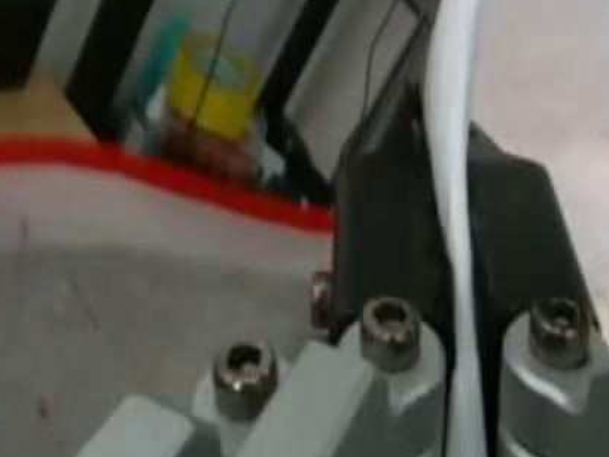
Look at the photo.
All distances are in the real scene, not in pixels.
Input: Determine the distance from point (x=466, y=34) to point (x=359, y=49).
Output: Roughly 155.5 cm.
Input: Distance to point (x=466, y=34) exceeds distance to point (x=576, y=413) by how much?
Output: That's about 3.6 cm.
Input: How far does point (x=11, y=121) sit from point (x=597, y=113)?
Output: It comes to 62.0 cm.
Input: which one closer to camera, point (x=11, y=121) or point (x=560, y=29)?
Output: Should be point (x=560, y=29).
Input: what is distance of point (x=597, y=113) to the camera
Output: 20.5 cm from the camera.
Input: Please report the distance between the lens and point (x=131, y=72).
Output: Looks like 102.9 cm.
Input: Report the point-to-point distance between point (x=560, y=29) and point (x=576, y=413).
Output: About 12.7 cm, straight-line.
